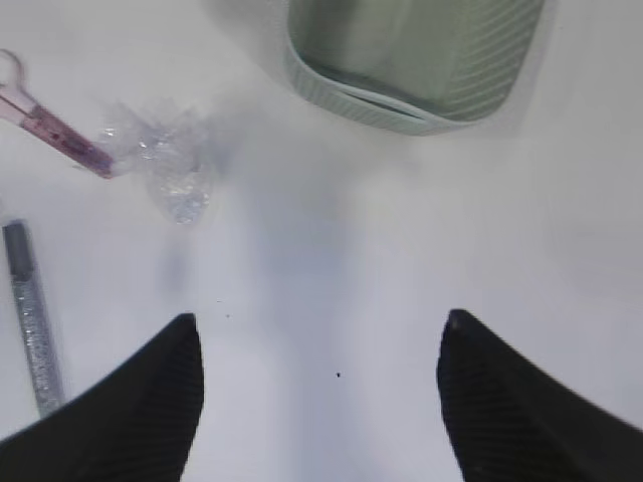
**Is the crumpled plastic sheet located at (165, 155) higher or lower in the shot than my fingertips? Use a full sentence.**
In the shot, the crumpled plastic sheet located at (165, 155) appears higher than the fingertips.

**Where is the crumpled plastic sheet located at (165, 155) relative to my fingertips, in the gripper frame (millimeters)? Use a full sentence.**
In the end effector's frame, the offset from the fingertips to the crumpled plastic sheet located at (165, 155) is 106 mm left, 30 mm down and 247 mm forward.

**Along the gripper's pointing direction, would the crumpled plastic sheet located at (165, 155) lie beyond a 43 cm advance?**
No.

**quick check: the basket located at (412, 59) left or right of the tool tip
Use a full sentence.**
The basket located at (412, 59) is positioned to the gripper's right.

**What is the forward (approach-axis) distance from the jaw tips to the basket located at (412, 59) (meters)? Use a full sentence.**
To be level with the basket located at (412, 59), the gripper must still advance 0.304 m.

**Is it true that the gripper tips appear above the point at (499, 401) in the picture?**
Yes.

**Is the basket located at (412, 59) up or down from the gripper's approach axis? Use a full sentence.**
To aim directly at the basket located at (412, 59), the end effector must shift, in its own frame, up.

